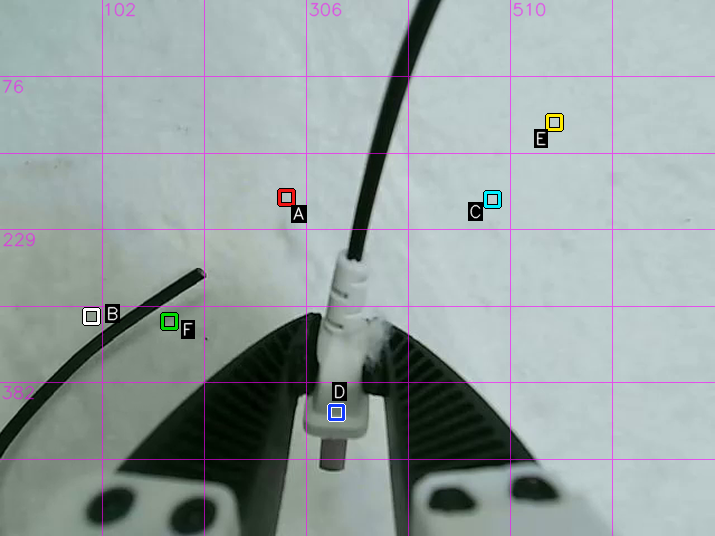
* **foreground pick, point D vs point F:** point D
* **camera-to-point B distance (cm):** 19.4
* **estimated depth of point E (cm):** 18.5
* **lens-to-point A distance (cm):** 19.1
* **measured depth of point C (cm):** 18.4
